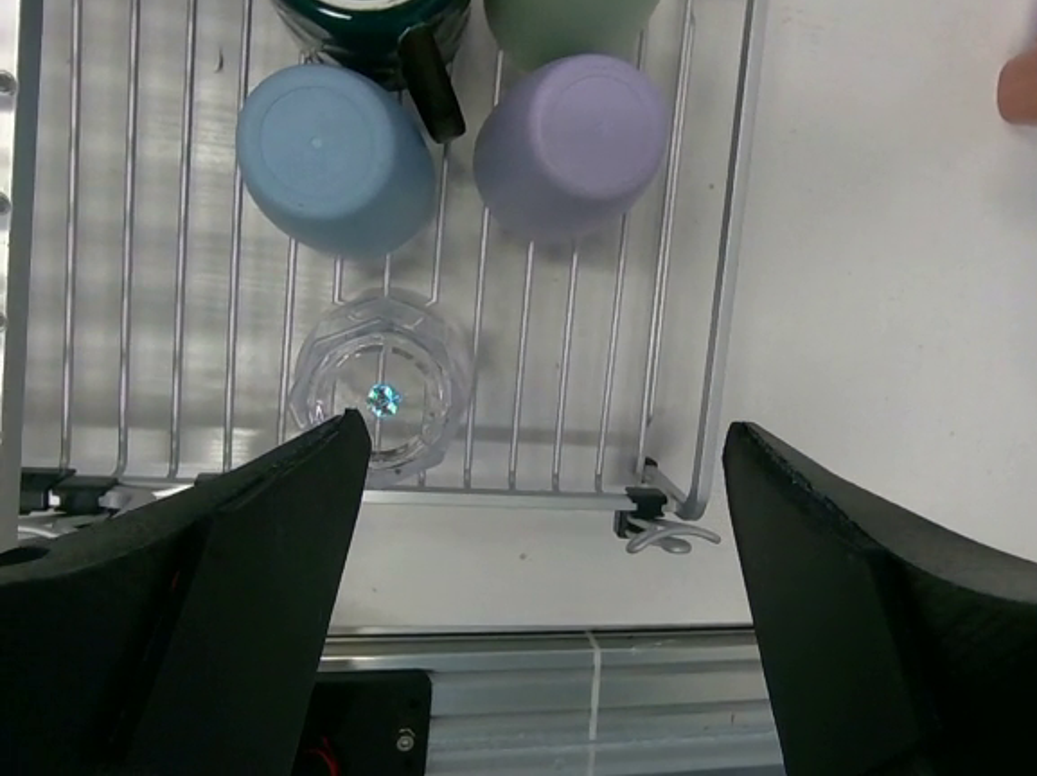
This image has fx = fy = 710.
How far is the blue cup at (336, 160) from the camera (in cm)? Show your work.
Real size ≈ 6.0 cm
Endpoints: (274, 223), (396, 101)
Size in pixels = √((396 − 274)² + (223 − 101)²) = 173 px
Distance from the camera = focal length × real size ÷ size in pixels = 710 × 6.0 ÷ 173 = 24.6 cm
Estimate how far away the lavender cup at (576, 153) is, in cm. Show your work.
Real size ≈ 6.3 cm
Endpoints: (512, 89), (629, 206)
Size in pixels = √((629 − 512)² + (206 − 89)²) = 165 px
Distance from the camera = focal length × real size ÷ size in pixels = 710 × 6.3 ÷ 165 = 27.1 cm
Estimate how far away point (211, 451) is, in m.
0.384
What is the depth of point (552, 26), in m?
0.289
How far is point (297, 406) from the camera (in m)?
0.264
